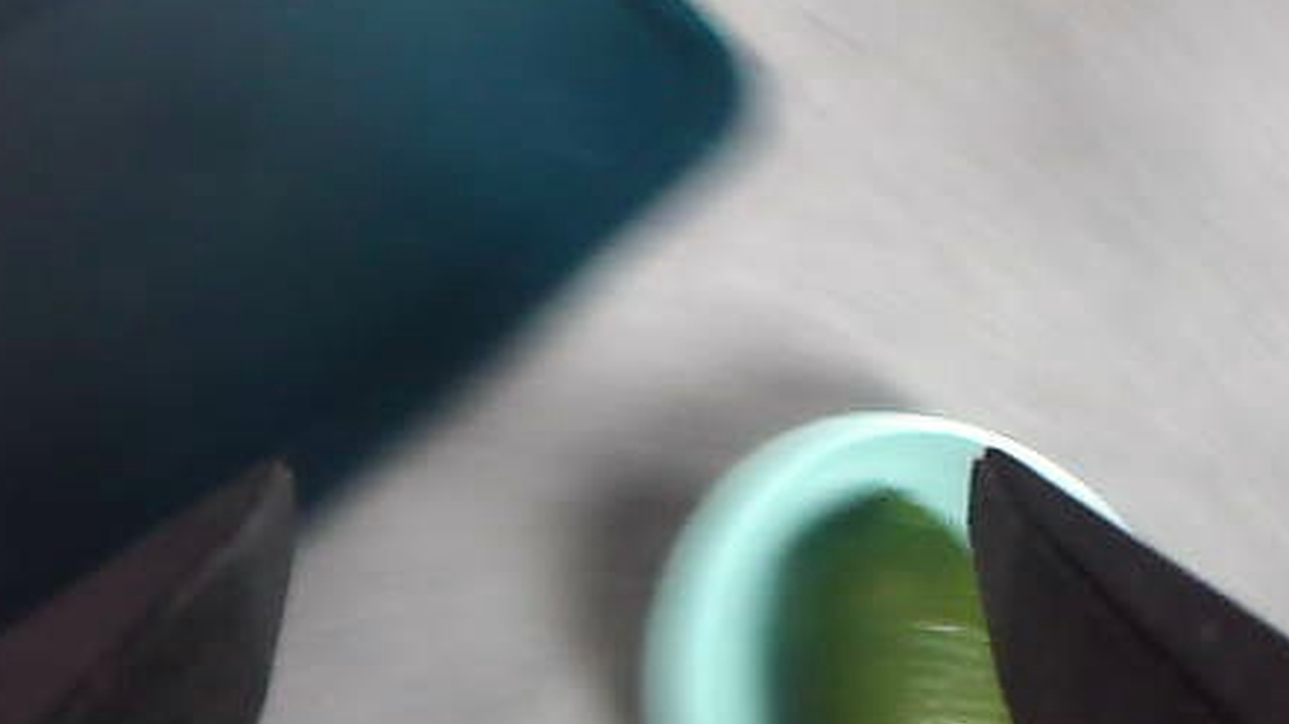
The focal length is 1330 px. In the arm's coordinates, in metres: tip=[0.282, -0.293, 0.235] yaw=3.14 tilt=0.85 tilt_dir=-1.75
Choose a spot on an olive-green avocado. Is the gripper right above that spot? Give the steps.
Olive-green avocado: pixel (909, 684)
Where the gripper would land: (478, 711)
Error right in the image: about 0.088 m
Error up in the image: about 0.002 m
Image right, in the arm's axes = (cos(yaw), sin(yaw)) = (cos(3.14), sin(3.14)) = (-1.000, 0.002)
Image up, in the arm's axes = (-sin(yaw), cos(yaw)) = (-0.002, -1.000)
Move = error right * image right + error up * image up = 0.088 * (-1.000, 0.002) + 0.002 * (-0.002, -1.000) = (-0.088, -0.002) m
New position = tip + move = (0.282, -0.293) + (-0.088, -0.002) = (0.194, -0.295) m
Length of the move = sqrt((-0.088)^2 + (-0.002)^2) = 0.088 m
Lined up (within 0.02 m)? 0.088 >= 0.02, so no
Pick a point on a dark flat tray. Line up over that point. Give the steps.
Dark flat tray: pixel (180, 206)
Where the gripper would land: (478, 711)
Error right in the image: about -0.079 m
Error up in the image: about 0.114 m
Image right, in the arm's axes = (cos(yaw), sin(yaw)) = (cos(3.14), sin(3.14)) = (-1.000, 0.002)
Image up, in the arm's axes = (-sin(yaw), cos(yaw)) = (-0.002, -1.000)
Move = error right * image right + error up * image up = -0.079 * (-1.000, 0.002) + 0.114 * (-0.002, -1.000) = (0.079, -0.114) m
New position = tip + move = (0.282, -0.293) + (0.079, -0.114) = (0.361, -0.407) m
Length of the move = sqrt(0.079^2 + (-0.114)^2) = 0.139 m
Lined up to begin with (within 0.02 m)? 0.139 >= 0.02, so no
